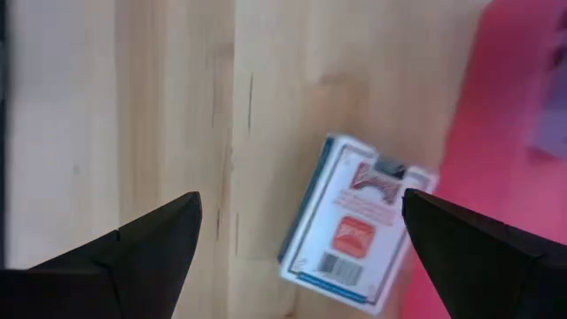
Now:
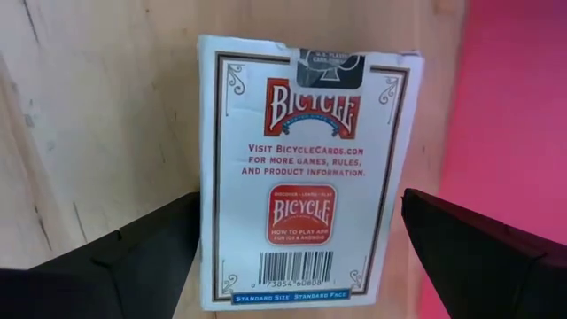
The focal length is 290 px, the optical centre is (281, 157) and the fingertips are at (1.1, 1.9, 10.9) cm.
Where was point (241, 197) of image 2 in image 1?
[327, 214]
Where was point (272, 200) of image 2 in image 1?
[341, 222]
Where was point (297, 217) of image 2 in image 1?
[351, 237]
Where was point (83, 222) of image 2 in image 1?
[239, 224]
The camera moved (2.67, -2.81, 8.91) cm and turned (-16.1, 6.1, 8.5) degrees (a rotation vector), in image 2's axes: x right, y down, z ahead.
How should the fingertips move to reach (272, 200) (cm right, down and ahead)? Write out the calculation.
Same point in image 1: (341, 222)
Lens distortion: small
With the camera's turn undone = (341, 222) rotated by (16.1, -6.1, -8.5) degrees = (311, 132)
Disparity in y = 132 - 200 = -68 px
Pixels from centre = 132 - 157 = -25 px
Depth = (focal length · move down - pixels from centre · move ahead) / disparity = (290 · (-2.81) - (-25) · 8.91) / (-68) = (-814.9 - (-222.75)) / (-68) = -592.15 / (-68) = 8.7 cm
Right of the camera = (x - centre x) · depth / focal length = (272 - 281) · 8.7 / 290 = -0.3 cm
Down from the camera = (y - centre y) · depth / focal length = (200 - 157) · 8.7 / 290 = 1.3 cm
From the fingertips = (right, down, depth) - fingertips = (-0.3, 1.3, 8.7) - (1.1, 1.9, 10.9) = (-1.4, -0.6, -2.2) cm
Would closing now pinch that exact spot? maybe
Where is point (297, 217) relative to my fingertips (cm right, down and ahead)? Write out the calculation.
Same point in image 1: (351, 237)
Lens distortion: small
With the camera's turn undone = (351, 237) rotated by (16.1, -6.1, -8.5) degrees = (322, 145)
Disparity in y = 145 - 217 = -72 px
Pixels from centre = 145 - 157 = -12 px
Depth = (focal length · move down - pixels from centre · move ahead) / disparity = (290 · (-2.81) - (-12) · 8.91) / (-72) = (-814.9 - (-106.92)) / (-72) = -707.98 / (-72) = 9.8 cm
Right of the camera = (x - centre x) · depth / focal length = (297 - 281) · 9.8 / 290 = 0.5 cm
Down from the camera = (y - centre y) · depth / focal length = (217 - 157) · 9.8 / 290 = 2.0 cm
From the fingertips = (right, down, depth) - fingertips = (0.5, 2.0, 9.8) - (1.1, 1.9, 10.9) = (-0.6, 0.1, -1.1) cm
Would closing now pinch that exact spot? yes
